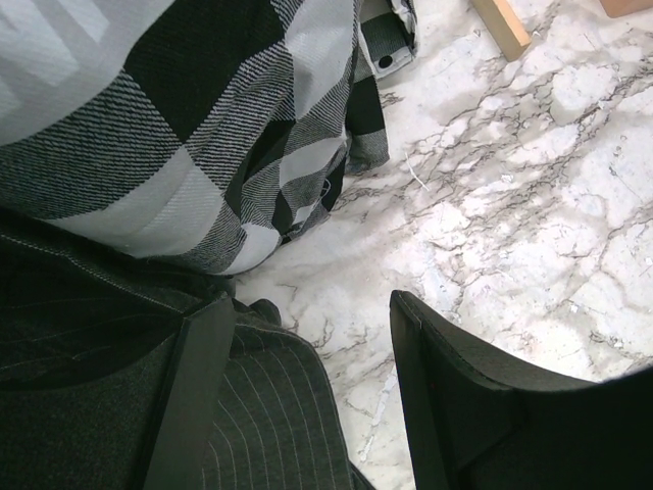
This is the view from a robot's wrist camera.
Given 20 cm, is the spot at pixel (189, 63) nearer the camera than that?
yes

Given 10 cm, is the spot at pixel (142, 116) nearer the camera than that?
yes

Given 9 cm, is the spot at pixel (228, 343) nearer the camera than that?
no

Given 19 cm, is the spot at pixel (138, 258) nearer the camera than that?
yes

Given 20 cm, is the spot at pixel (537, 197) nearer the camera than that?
no

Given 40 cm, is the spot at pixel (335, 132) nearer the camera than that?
yes

